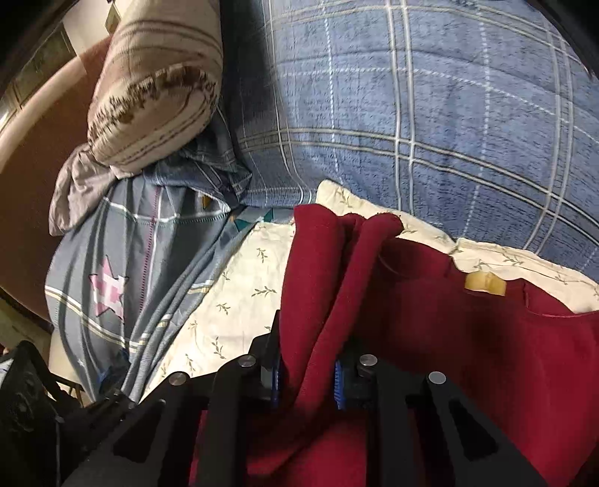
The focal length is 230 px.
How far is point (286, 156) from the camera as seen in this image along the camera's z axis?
0.878 feet

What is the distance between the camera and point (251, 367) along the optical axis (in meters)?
0.073

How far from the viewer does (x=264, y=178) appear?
31.5 cm

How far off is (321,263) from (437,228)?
16.5 centimetres

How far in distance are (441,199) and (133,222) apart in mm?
418

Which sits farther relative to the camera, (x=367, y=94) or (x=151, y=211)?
(x=151, y=211)

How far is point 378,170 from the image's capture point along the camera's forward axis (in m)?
0.208

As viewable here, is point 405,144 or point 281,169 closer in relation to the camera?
point 405,144

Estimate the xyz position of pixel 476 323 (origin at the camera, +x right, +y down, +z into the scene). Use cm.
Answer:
(12.3, 4.8, 12.3)

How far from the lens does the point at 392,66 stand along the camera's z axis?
13.6 centimetres

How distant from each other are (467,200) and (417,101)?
98 millimetres

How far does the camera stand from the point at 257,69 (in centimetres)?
21.1

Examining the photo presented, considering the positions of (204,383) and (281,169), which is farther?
(281,169)

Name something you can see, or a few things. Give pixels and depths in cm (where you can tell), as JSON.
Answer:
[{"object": "dark red garment", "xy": [468, 330], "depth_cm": 12.1}, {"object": "beige striped pillow", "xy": [157, 82]}, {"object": "grey star-print bedcover", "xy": [112, 262], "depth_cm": 27.4}, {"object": "yellowish label", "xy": [485, 284], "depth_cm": 14.2}, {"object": "cream leaf-print sheet", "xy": [231, 300]}, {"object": "brown headboard", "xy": [26, 157]}]

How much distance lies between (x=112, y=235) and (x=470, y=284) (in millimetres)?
470

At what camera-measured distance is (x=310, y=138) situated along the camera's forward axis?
0.231 meters

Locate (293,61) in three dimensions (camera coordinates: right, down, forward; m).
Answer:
(-0.009, -0.207, 0.183)

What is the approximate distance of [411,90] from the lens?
140mm
